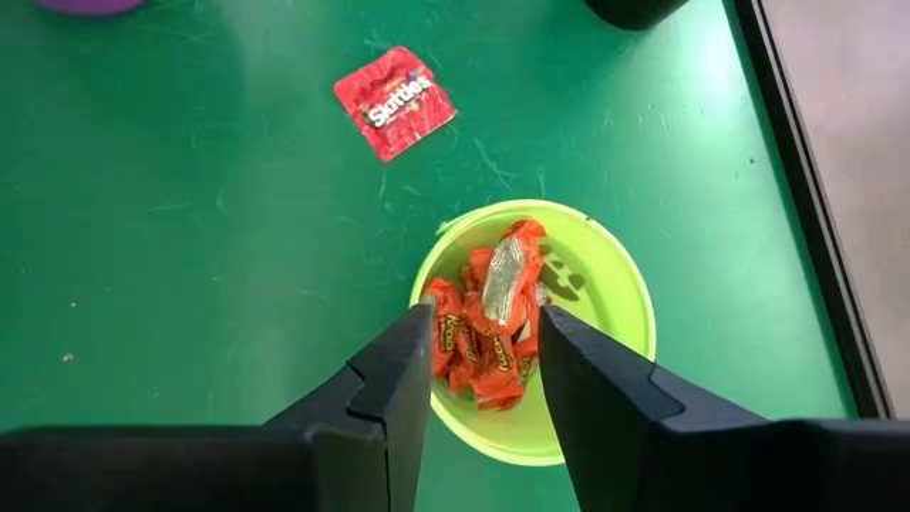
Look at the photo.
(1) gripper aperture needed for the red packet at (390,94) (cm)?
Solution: Approximately 7.7cm.
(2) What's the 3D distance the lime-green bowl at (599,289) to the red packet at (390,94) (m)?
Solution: 0.224m or so.
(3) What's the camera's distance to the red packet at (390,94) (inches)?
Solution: Close to 14.8in.
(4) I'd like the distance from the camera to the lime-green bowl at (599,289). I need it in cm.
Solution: 31.0cm from the camera.
